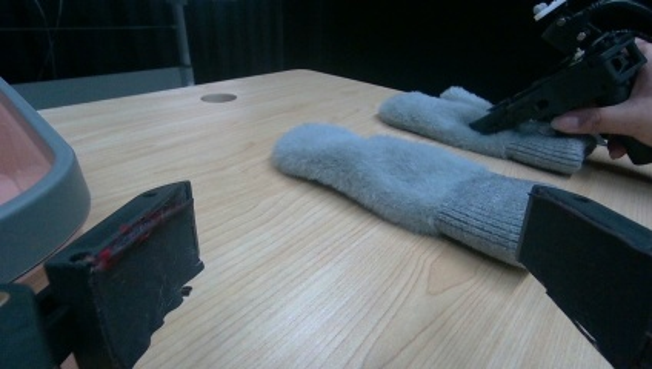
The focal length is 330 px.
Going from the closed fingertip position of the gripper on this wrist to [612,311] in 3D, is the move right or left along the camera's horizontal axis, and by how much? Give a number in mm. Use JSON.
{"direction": "right", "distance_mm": 48}

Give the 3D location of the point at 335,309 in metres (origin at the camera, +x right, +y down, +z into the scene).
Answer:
(0.005, 0.061, 0.163)

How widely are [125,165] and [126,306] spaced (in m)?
0.262

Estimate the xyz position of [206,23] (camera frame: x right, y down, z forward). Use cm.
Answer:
(-57.9, -78.1, 160.9)

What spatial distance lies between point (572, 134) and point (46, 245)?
14.70 inches

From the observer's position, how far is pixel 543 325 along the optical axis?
0.523 feet

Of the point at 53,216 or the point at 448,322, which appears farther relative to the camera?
the point at 448,322

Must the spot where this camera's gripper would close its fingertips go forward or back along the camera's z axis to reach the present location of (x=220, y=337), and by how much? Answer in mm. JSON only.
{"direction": "forward", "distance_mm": 33}

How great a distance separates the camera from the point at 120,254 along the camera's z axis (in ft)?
0.198

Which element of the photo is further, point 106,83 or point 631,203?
point 106,83

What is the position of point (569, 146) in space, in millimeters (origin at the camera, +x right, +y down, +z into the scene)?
(217, -34, 295)

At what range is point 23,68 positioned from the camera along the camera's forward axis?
1323 mm

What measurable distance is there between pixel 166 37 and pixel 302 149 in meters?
1.572

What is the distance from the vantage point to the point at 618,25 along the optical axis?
26.7 centimetres

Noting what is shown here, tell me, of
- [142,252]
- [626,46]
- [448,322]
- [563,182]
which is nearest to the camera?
[142,252]

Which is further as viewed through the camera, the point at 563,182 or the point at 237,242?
the point at 563,182

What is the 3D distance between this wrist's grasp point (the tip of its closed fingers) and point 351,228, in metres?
0.110

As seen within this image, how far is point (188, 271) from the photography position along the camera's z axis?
8.7 centimetres

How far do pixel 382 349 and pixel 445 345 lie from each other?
2.9 centimetres

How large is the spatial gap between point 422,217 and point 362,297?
0.072 metres

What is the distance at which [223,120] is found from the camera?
1.288ft

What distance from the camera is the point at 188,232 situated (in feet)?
0.284

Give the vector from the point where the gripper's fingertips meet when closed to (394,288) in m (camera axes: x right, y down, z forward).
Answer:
(0.027, 0.047, 0.063)

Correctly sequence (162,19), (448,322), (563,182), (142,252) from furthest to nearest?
(162,19) → (563,182) → (448,322) → (142,252)

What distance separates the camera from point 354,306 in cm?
16.5

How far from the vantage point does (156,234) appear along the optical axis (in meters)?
0.072

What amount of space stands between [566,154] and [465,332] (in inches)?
8.93
